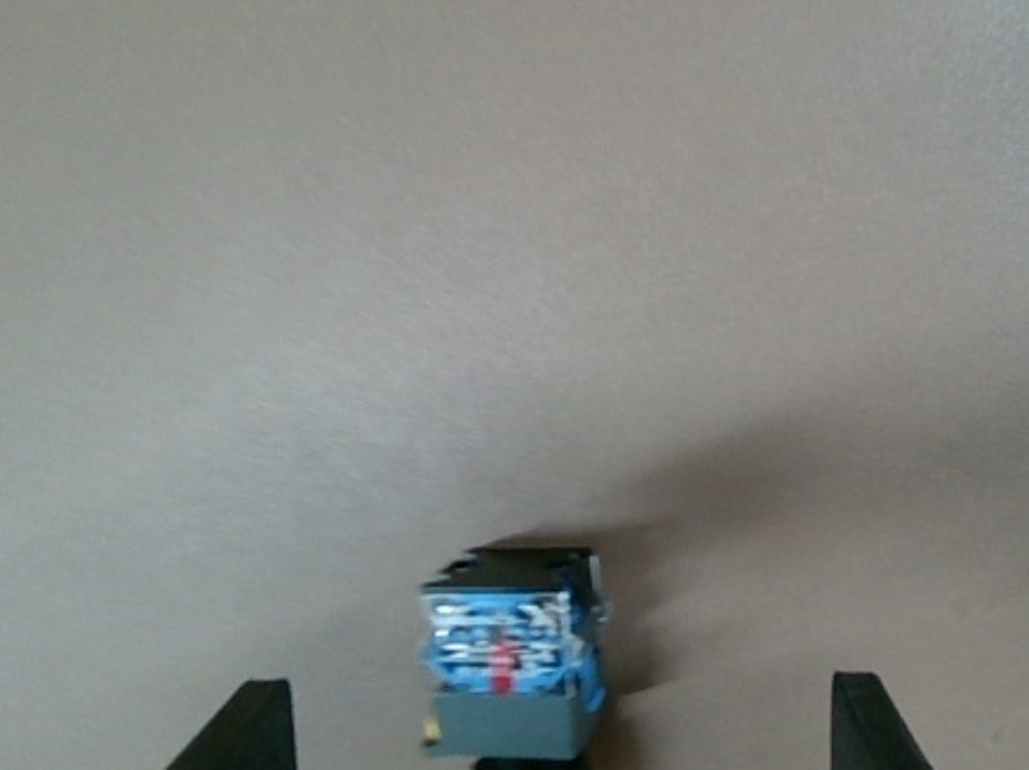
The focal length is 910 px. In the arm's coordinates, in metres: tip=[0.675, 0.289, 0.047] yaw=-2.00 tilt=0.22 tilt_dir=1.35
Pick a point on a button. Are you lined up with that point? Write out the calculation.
Button: pixel (515, 660)
Going straight down, the gripper lands at: (628, 588)
Offset right in the picture ≈ -0.019 m
Offset up in the picture ≈ -0.007 m
Picture right, in the arm's axes = (cos(yaw), sin(yaw)) = (cos(-2.00), sin(-2.00)) = (-0.416, -0.909)
Picture up, in the arm's axes = (-sin(yaw), cos(yaw)) = (0.909, -0.416)
Move = offset right × picture right + offset up × picture up = -0.019 × (-0.416, -0.909) + (-0.007) × (0.909, -0.416) = (0.002, 0.020) m
Target = tip + move = (0.675, 0.289) + (0.002, 0.020) = (0.677, 0.309) m
Distance to move = √(0.002² + 0.020²) = 0.02010 m
Lined up (within 0.02 m)? 0.02010 ≥ 0.02, so no
